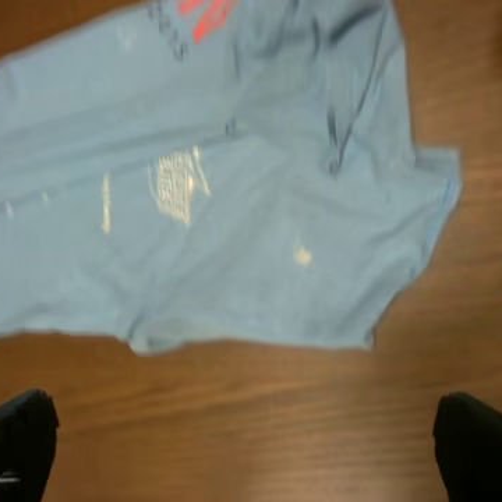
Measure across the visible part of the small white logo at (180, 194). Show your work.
True size ≈ 7.1 cm
Opposite edges: (171, 153), (188, 225)
Apparent size = √((188 − 171)² + (225 − 153)²) = 74 px
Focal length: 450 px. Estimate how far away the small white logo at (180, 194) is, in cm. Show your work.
Distance = focal length × true size ÷ apparent size = 450 × 7.1 ÷ 74 = 43.2 cm
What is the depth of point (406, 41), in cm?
37.0
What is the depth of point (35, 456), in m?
0.087
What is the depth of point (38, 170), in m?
0.472
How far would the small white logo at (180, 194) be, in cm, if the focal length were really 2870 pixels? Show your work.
Distance = focal length × true size ÷ apparent size = 2870 × 7.1 ÷ 74 = 275.4 cm
